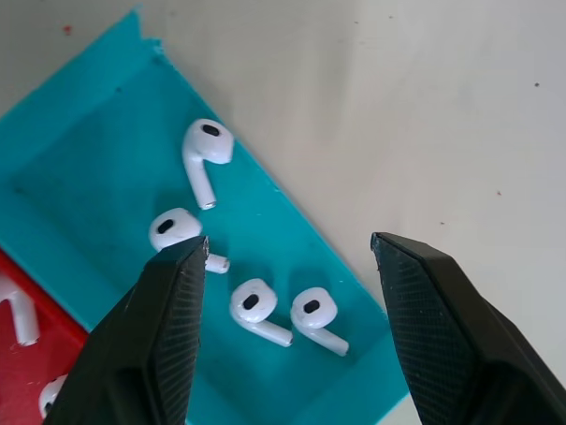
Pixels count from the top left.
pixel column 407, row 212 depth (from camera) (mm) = 179
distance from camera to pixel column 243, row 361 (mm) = 168
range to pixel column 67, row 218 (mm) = 148
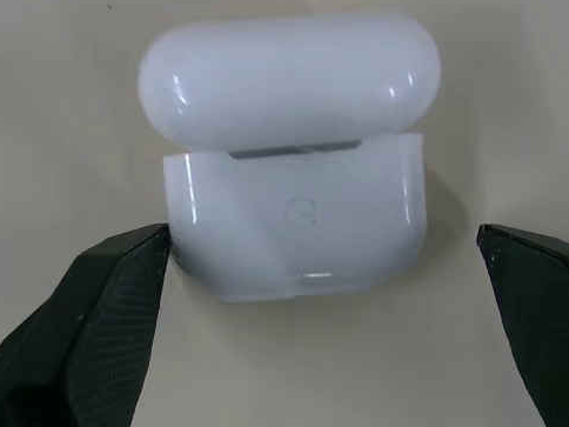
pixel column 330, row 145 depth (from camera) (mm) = 83
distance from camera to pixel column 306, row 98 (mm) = 73
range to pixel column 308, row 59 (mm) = 72
